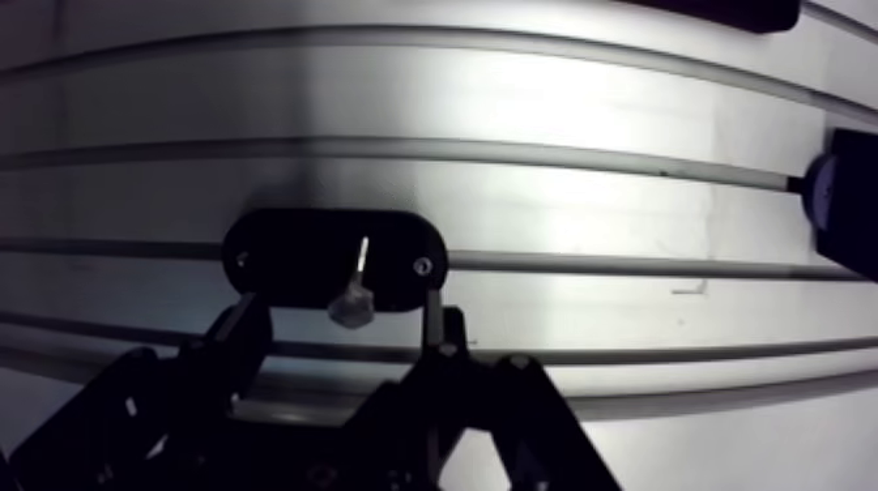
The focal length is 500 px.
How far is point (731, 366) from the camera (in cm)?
25.2
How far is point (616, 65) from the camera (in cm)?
20.2
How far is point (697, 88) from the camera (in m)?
0.204
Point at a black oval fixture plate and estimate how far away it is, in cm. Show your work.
Pixel: (290, 247)
Edge pixels: (222, 257), (447, 262)
Apparent size = sqrt((447 - 222)**2 + (262 - 257)**2) = 225 px
Real size ~ 10.3 cm
Distance = focal length * real size / apparent size = 500 * 10.3 / 225 = 22.9 cm
